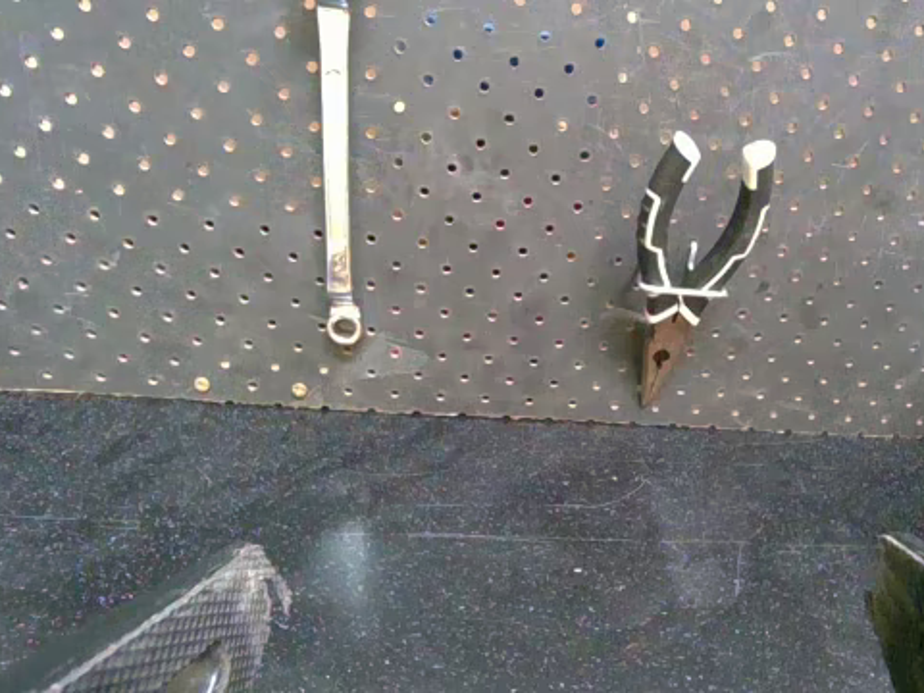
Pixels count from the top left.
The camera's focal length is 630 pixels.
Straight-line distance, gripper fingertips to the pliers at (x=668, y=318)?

The fingertips are 24.7 centimetres from the pliers at (x=668, y=318).

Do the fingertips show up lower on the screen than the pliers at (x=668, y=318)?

Yes.

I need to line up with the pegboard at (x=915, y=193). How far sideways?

17.6 centimetres to the right, roughly.

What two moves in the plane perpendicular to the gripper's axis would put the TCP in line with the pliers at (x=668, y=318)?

Aligning the claw with the pliers at (x=668, y=318) in the gripper's frame takes 4.5 centimetres to the right and 5.9 centimetres down.

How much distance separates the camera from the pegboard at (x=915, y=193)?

Estimated at 33.3 centimetres.

